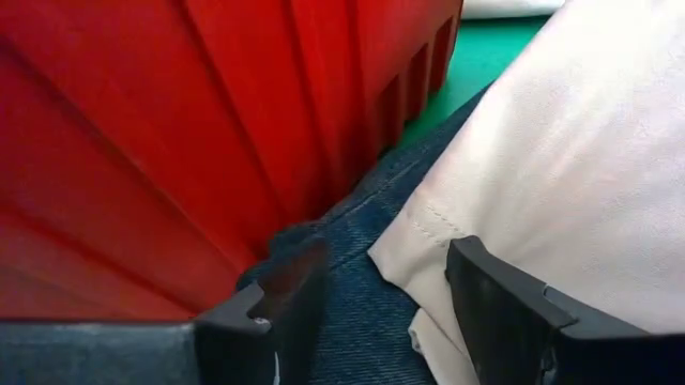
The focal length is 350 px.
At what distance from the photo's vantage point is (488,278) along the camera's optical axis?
77mm

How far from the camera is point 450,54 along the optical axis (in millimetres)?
263

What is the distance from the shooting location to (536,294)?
2.70 inches

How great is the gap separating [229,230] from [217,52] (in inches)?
2.62

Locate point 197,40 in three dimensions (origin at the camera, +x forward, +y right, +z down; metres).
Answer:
(0.085, -0.037, -0.039)

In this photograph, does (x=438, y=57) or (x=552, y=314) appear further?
(x=438, y=57)

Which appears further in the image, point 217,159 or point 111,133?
point 217,159

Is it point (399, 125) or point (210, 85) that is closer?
point (210, 85)

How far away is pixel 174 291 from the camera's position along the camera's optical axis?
122 mm

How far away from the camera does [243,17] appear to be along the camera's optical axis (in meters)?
0.093

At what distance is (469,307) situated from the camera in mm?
88

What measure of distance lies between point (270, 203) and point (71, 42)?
9.2 centimetres

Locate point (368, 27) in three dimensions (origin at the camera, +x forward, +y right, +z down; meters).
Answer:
(0.146, 0.010, -0.072)

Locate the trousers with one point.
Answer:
[429,231]

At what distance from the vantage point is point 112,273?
0.315 ft

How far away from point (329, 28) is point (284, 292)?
0.099 metres

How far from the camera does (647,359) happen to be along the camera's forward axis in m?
0.040

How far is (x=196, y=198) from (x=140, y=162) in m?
0.024
